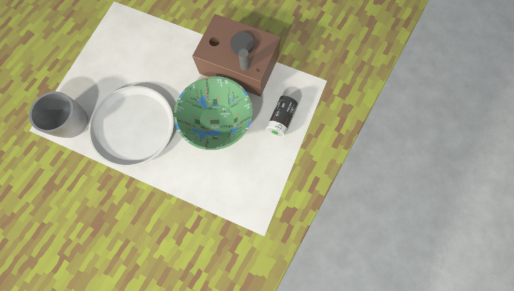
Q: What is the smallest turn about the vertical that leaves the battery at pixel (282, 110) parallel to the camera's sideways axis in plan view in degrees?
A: 66
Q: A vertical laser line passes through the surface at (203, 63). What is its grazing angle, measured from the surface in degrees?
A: 1
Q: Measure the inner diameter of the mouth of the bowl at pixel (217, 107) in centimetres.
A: 11.8
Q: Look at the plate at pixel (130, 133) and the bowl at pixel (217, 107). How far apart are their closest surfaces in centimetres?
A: 2.3
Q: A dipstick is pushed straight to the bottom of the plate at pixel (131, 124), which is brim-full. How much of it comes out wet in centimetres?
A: 1.1
